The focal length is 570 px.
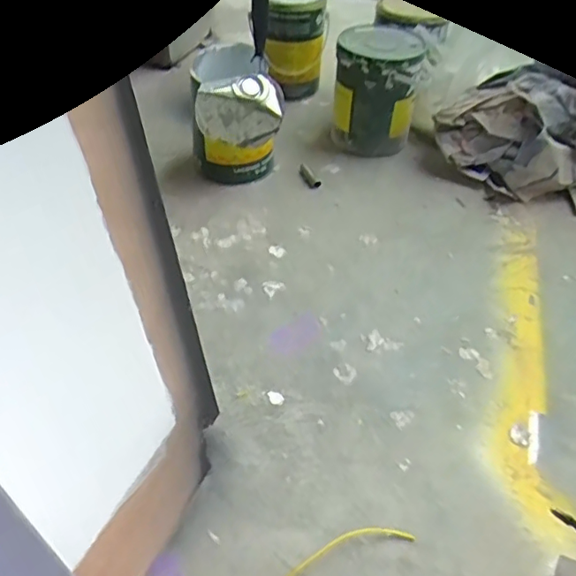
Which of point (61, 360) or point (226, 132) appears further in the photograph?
point (226, 132)

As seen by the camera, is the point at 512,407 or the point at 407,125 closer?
the point at 512,407

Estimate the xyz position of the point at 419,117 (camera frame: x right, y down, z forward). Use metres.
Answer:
(0.282, -0.367, 1.231)

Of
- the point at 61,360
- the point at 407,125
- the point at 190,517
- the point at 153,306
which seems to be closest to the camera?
the point at 153,306

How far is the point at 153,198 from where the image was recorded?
1.518ft

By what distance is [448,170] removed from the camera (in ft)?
3.687

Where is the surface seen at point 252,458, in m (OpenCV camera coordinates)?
(-0.043, 0.203, 0.682)

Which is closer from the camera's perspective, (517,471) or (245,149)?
(517,471)

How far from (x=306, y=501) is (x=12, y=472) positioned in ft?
1.014

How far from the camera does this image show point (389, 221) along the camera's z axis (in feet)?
3.306

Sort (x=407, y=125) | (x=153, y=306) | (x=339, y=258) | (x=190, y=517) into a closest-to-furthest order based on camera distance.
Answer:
(x=153, y=306), (x=190, y=517), (x=339, y=258), (x=407, y=125)

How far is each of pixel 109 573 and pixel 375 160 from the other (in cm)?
88.2

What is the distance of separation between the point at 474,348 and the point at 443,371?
0.219 feet

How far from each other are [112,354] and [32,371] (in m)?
0.084

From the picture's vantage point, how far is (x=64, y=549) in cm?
56.6

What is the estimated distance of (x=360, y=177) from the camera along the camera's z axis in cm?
110.2

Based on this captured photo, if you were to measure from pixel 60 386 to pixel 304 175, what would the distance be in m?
0.691

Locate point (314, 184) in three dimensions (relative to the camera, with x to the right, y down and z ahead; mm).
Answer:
(50, -200, 1102)

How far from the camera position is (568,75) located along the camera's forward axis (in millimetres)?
1112

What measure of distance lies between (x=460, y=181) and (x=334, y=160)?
250mm

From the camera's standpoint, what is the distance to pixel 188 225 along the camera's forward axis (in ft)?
3.311

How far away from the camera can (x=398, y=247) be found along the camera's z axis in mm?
966

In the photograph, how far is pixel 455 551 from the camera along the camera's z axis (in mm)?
616
